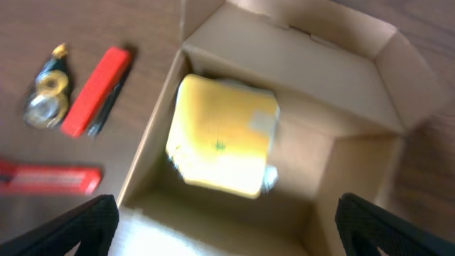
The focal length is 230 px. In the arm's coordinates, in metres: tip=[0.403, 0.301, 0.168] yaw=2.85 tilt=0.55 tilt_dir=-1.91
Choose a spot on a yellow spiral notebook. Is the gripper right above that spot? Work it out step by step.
Yellow spiral notebook: pixel (222, 131)
Spot straight below the gripper: (222, 184)
Gap right in the picture ≈ -0.001 m
Gap up in the picture ≈ 0.041 m
Picture right, in the arm's axes = (cos(yaw), sin(yaw)) = (cos(2.85), sin(2.85)) = (-0.958, 0.287)
Picture up, in the arm's axes = (-sin(yaw), cos(yaw)) = (-0.287, -0.958)
Move = gap right × picture right + gap up × picture up = -0.001 × (-0.958, 0.287) + 0.041 × (-0.287, -0.958) = (-0.011, -0.040) m
New position = tip + move = (0.403, 0.301) + (-0.011, -0.040) = (0.392, 0.261) m
Distance to move = √((-0.011)² + (-0.040)²) = 0.041 m
Lined up (within 0.02 m)? 0.041 ≥ 0.02, so no
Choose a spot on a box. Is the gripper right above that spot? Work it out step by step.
Box: pixel (308, 50)
Spot straight below the gripper: (222, 184)
Gap right in the picture ≈ 0.090 m
Gap up in the picture ≈ 0.134 m
Picture right, in the arm's axes = (cos(yaw), sin(yaw)) = (cos(2.85), sin(2.85)) = (-0.958, 0.287)
Picture up, in the arm's axes = (-sin(yaw), cos(yaw)) = (-0.287, -0.958)
Move = gap right × picture right + gap up × picture up = 0.090 × (-0.958, 0.287) + 0.134 × (-0.287, -0.958) = (-0.125, -0.103) m
New position = tip + move = (0.403, 0.301) + (-0.125, -0.103) = (0.278, 0.198) m
Distance to move = √((-0.125)² + (-0.103)²) = 0.162 m
Lined up (within 0.02 m)? 0.162 ≥ 0.02, so no
